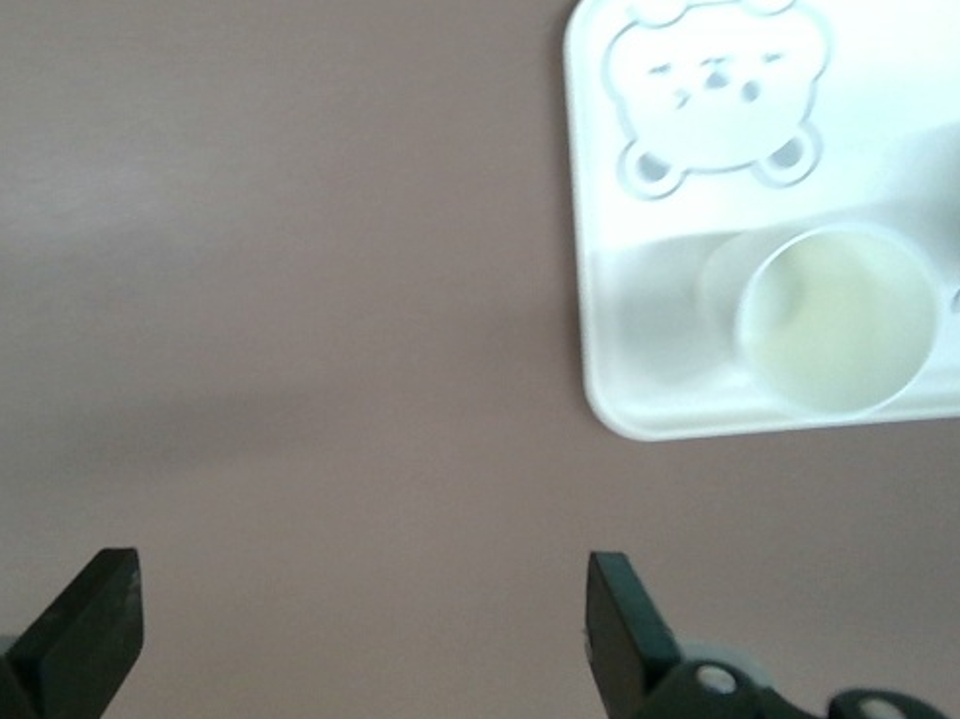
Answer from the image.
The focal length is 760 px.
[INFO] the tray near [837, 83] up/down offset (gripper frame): up by 15 cm
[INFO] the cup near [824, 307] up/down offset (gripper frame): up by 4 cm
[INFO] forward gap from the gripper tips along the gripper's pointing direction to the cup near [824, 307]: 21 cm
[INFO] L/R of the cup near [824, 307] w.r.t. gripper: right
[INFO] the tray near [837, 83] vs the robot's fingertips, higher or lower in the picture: higher
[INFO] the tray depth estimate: 35 cm
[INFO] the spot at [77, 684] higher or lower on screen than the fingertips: lower
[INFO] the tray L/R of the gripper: right
